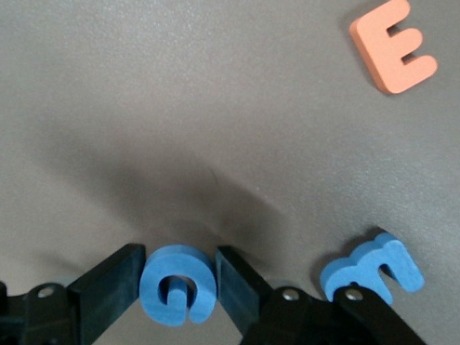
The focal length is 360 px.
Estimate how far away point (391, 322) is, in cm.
9.4
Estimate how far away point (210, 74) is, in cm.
14.0
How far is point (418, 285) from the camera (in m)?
0.142
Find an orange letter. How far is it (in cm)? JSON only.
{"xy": [383, 51], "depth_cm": 13.1}
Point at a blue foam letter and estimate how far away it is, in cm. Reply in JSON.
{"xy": [175, 262], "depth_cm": 13.9}
